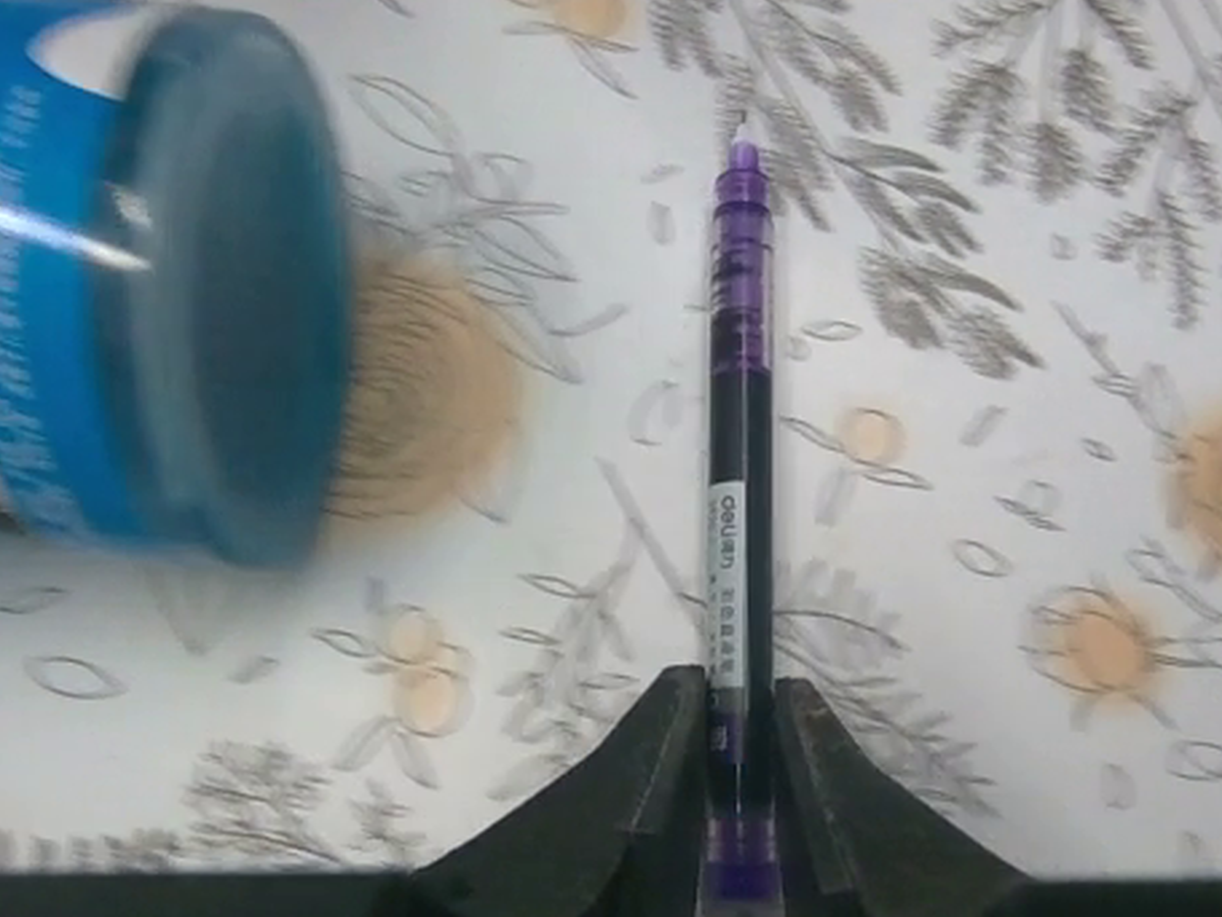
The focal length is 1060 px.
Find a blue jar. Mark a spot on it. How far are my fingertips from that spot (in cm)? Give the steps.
Where the fingertips would meet: at (738, 697), depth ~ 14.9 cm
Blue jar: at (135, 264), depth ~ 9.7 cm
Ahead = object depth - fingertip depth = 9.7 - 14.9 = -5.2 cm
Right of the fingertips ~ -5.6 cm
Down from the fingertips ~ -4.6 cm
Straight-line distance = sqrt(ahead**2 + right**2 + down**2) = sqrt((-5.2)**2 + (-5.6)**2 + (-4.6)**2) = 8.9 cm
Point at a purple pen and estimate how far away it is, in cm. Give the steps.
Pixel: (743, 253)
Opposite edges: (735, 140), (743, 896)
Apparent span = sqrt((743 - 735)**2 + (896 - 140)**2) = 756 px
Physical span ~ 11.9 cm
Distance from the camera = focal length * physical span / apparent span = 1060 * 11.9 / 756 = 16.7 cm
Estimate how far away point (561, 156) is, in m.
0.172
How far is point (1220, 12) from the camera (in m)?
0.191
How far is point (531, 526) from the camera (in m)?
0.157
